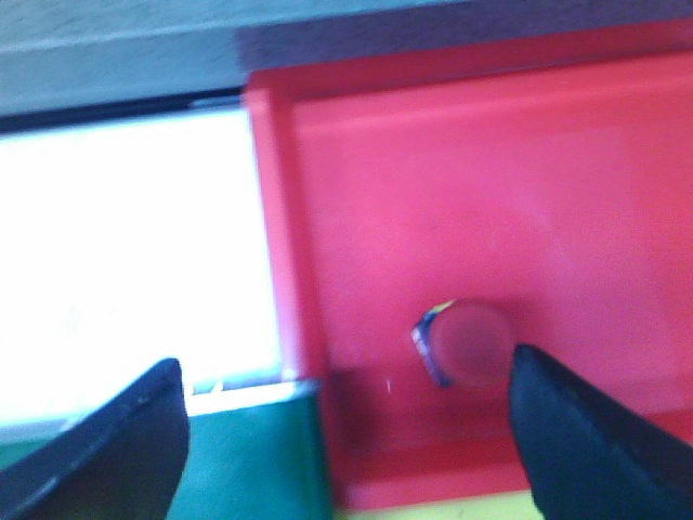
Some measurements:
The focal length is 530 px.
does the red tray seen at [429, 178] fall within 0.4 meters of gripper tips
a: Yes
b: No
a: Yes
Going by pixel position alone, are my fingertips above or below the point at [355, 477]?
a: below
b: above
b: above
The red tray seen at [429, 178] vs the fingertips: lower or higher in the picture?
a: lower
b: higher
b: higher
